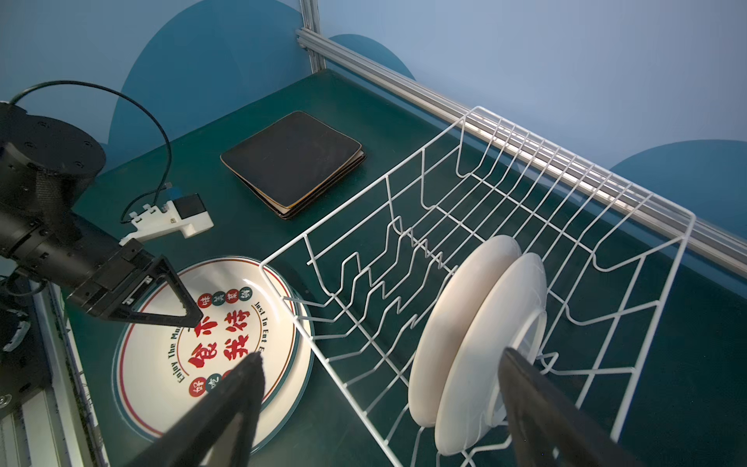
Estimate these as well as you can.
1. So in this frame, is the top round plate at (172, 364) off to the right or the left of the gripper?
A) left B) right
A
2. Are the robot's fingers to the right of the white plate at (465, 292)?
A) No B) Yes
A
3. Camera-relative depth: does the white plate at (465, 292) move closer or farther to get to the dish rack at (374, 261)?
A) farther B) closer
A
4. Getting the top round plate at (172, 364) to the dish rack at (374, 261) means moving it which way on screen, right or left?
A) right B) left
A
